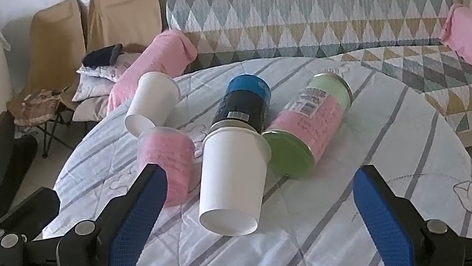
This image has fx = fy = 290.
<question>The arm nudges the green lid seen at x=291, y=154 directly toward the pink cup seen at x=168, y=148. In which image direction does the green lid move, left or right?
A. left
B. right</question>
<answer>A.</answer>
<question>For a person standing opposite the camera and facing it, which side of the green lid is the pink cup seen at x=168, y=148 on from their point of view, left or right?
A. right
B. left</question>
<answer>A.</answer>
